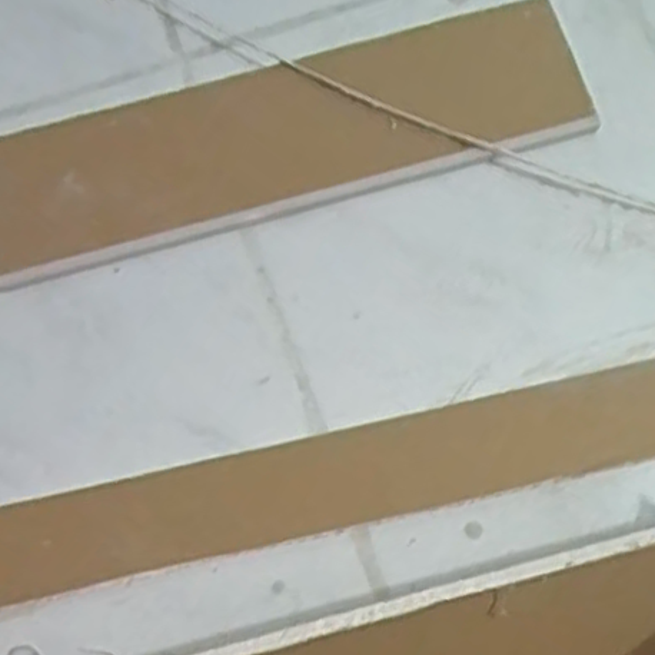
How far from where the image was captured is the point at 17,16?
593 millimetres

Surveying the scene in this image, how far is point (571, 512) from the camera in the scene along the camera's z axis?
1.665ft

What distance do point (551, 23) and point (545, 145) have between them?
88 millimetres

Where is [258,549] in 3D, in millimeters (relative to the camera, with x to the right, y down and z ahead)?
(-39, 124, 497)

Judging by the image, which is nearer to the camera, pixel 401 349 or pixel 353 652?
pixel 353 652

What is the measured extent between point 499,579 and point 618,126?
0.308 m

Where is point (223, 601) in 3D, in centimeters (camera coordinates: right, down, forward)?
(-5.7, 15.1, 49.2)

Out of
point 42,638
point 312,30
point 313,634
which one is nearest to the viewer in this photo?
point 313,634

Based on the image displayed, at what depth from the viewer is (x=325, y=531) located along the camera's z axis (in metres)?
0.500

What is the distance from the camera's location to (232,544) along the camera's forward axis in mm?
497

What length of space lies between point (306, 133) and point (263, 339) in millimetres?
136

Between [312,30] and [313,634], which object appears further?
[312,30]

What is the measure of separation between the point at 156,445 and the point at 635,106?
0.369 metres

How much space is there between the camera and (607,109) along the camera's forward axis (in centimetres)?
57.3

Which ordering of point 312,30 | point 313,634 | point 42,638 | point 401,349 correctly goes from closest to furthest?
point 313,634
point 42,638
point 401,349
point 312,30

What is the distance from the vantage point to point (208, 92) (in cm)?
56.6

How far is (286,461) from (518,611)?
0.497ft

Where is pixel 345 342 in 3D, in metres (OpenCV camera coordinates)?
(0.011, 0.009, 0.535)

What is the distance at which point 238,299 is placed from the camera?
53.8 cm

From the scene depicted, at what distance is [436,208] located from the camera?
558 mm

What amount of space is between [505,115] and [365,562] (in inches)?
11.59

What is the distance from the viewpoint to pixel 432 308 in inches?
21.42
